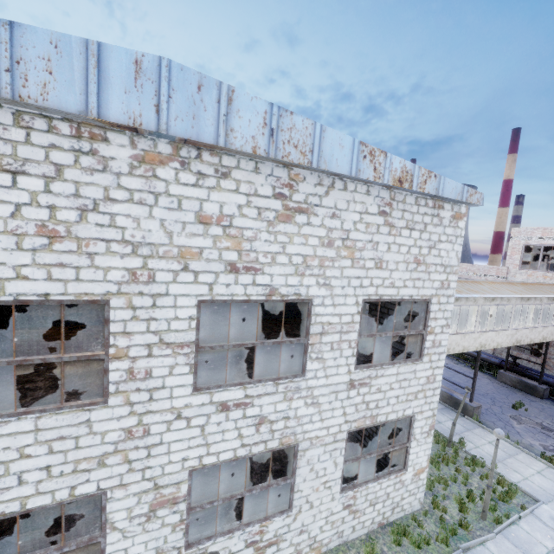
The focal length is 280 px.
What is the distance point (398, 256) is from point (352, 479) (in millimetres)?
8938

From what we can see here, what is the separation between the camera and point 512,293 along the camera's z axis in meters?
15.7

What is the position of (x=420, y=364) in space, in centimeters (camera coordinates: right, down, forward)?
(474, 291, 916)

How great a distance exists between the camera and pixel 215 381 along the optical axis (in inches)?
351

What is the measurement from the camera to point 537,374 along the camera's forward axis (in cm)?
2019

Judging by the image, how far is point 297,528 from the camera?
7.93 meters

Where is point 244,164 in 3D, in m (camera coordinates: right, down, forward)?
(-0.70, -2.42, 5.95)

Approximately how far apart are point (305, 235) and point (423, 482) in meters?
10.3

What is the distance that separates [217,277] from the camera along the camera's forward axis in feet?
19.8

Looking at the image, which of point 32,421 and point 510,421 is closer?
point 32,421

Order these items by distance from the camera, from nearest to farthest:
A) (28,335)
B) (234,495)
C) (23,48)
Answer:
(23,48), (234,495), (28,335)

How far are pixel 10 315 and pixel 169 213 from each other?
11.8 meters

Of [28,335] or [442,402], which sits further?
[442,402]

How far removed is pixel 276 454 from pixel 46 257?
37.0 ft

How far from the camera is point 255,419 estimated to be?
6895 mm

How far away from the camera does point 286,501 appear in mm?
9641

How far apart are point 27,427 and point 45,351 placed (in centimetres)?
636

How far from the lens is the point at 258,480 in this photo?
10391 millimetres

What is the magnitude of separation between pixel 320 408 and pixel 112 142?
25.7 ft

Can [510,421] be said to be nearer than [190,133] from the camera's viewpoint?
No

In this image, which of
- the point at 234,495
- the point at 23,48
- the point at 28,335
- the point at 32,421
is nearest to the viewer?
the point at 23,48

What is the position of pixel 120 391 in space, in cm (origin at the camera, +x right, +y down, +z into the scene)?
(-313, 230, 554)

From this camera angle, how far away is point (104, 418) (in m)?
5.48
